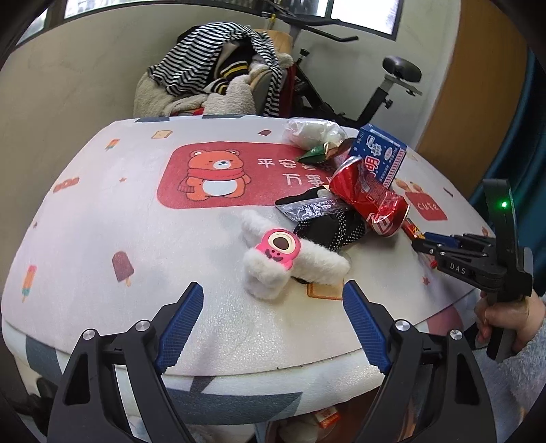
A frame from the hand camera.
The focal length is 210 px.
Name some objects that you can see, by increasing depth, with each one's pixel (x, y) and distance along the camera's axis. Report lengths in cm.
1. black polka dot cloth: [338, 229]; 19.3 cm
2. clear plastic wrapper: [300, 211]; 20.2 cm
3. crushed red soda can: [385, 210]; 21.2 cm
4. blue cardboard box: [382, 154]; 26.3 cm
5. green snack wrapper: [318, 154]; 31.7 cm
6. white plastic bag: [306, 134]; 32.5 cm
7. black exercise bike: [307, 102]; 104.4 cm

